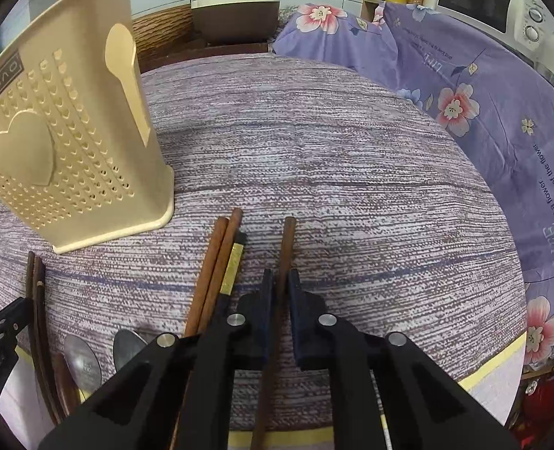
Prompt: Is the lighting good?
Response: Yes, the scene is evenly and brightly lit.

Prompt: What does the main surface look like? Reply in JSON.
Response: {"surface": "grey streaked covering with a yellow stripe near its edge"}

Prompt: What's the depth to the woven tablecloth located at (353, 165)? Use inches. A rough figure will do.
Response: 7 in

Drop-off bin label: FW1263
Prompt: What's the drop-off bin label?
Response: The drop-off bin label is FW1263.

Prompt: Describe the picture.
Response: A black gripper is over a brown stick on a grey streaked surface, with other sticks, spoon-like metal utensils and a cream perforated container nearby, and purple floral fabric behind.

